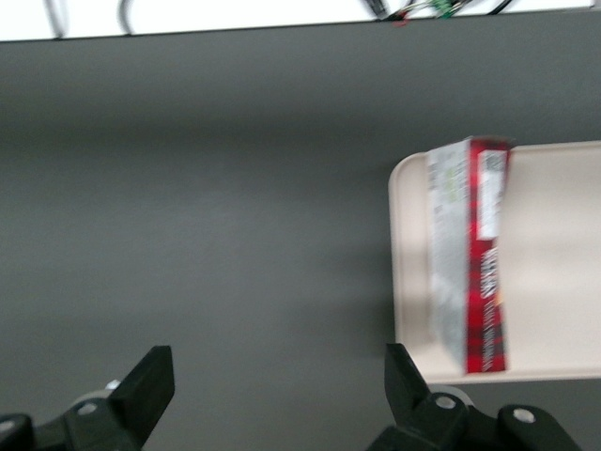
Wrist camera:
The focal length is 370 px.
In this picture, how far from the camera is the spot at pixel (355, 423)?
1. 29.0 inches 2. 10.1 inches 3. 17.1 inches
Answer:
3.
Which is the more distant of the spot at pixel (449, 101) and the spot at pixel (101, 432)?
1. the spot at pixel (449, 101) 2. the spot at pixel (101, 432)
Answer:
1.
depth of the spot at pixel (126, 97)
1. 49.2 inches 2. 16.7 inches 3. 28.7 inches 4. 9.7 inches
Answer:
2.
Estimate the true distance between the spot at pixel (101, 432) and the spot at pixel (449, 101).
1. 36.7 inches 2. 17.0 inches
Answer:
2.
Can you tell how far the spot at pixel (289, 205) is from the camera?
1. 33.4 inches 2. 16.7 inches
Answer:
2.
Camera-to-spot at pixel (374, 69) range?
1. 16.2 inches 2. 9.5 inches
Answer:
1.
In this picture, how far from the camera is the spot at pixel (503, 297)?
1. 16.4 inches 2. 7.7 inches
Answer:
1.
